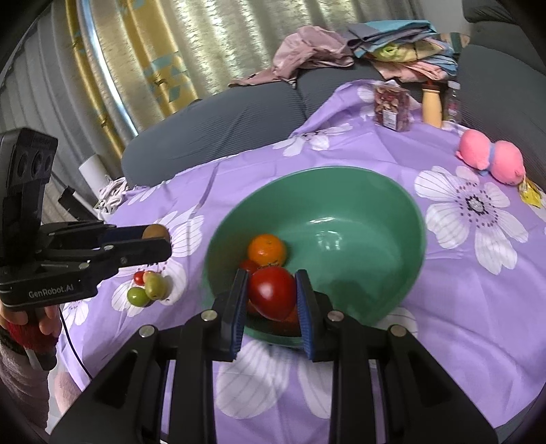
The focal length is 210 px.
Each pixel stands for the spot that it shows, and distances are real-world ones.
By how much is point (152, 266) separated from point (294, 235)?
260mm

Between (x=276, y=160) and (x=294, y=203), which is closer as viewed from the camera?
(x=294, y=203)

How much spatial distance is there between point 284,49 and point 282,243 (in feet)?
2.06

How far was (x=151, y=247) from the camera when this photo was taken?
12.4 centimetres

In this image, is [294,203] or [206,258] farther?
[294,203]

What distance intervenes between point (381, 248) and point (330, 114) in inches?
17.74

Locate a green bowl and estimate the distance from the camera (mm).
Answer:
(392, 212), 193 mm

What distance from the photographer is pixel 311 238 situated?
10.33 inches

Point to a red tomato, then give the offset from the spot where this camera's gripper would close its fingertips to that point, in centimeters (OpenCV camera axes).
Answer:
(272,291), offset (-0.2, -0.2, -2.7)

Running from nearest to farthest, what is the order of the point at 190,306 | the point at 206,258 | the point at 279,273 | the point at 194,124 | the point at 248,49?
the point at 279,273
the point at 206,258
the point at 190,306
the point at 194,124
the point at 248,49

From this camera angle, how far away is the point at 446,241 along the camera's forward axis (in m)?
0.20

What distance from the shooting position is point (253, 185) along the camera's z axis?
1.316 feet

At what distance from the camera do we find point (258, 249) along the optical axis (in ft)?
0.78

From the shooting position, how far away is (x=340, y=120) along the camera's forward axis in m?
0.54

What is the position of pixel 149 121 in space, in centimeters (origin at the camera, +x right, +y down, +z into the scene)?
(-69.9, -57.7, 92.7)

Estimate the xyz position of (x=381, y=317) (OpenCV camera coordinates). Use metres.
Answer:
(0.061, 0.053, 0.100)

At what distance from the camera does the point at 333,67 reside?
1.607 feet

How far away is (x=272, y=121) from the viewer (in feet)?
1.92

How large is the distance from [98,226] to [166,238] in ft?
0.24
